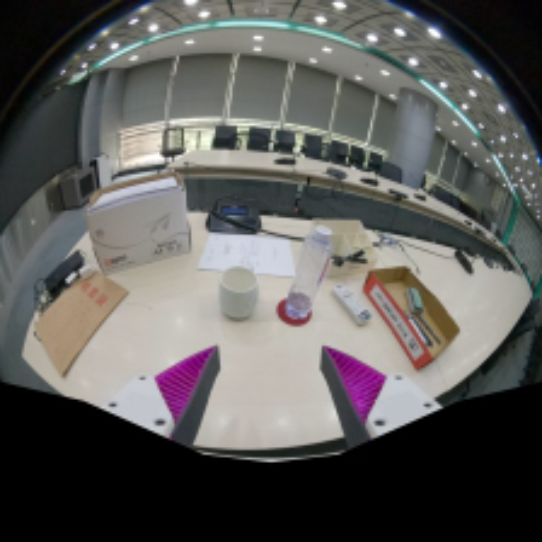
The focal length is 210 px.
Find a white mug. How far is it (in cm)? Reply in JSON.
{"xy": [235, 306], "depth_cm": 44.7}
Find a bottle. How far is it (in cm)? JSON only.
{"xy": [315, 257], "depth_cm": 40.2}
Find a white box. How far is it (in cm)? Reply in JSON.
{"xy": [141, 221], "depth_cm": 49.0}
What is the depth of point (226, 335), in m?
0.45
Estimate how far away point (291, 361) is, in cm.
42.4
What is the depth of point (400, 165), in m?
3.47
